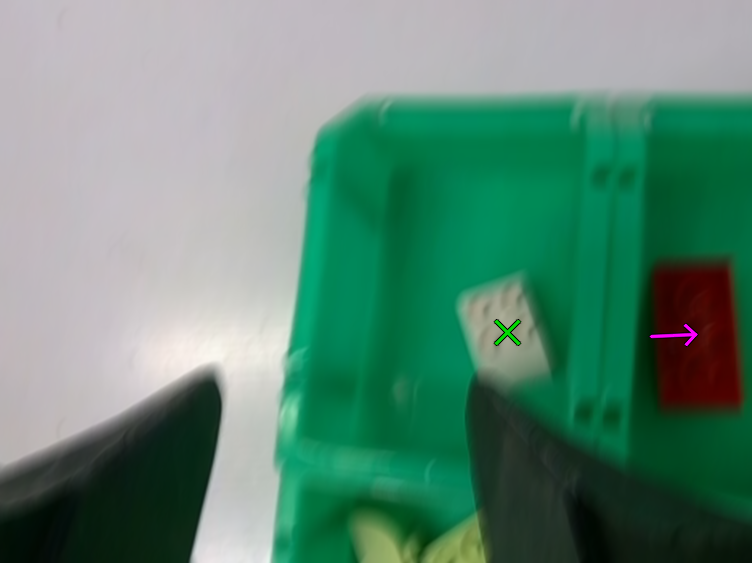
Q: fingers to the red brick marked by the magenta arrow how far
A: 19 cm.
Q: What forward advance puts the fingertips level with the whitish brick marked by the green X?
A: 10 cm.
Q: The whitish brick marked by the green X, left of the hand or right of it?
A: Right.
